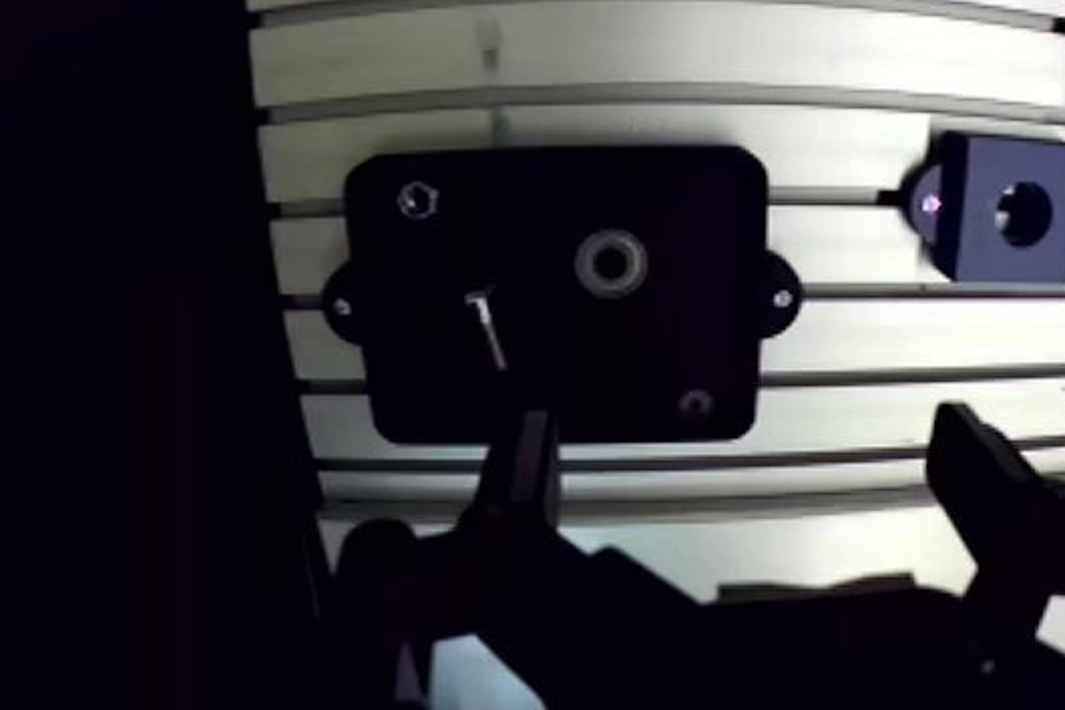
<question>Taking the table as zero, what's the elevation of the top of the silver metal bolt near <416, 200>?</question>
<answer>1.7 cm</answer>
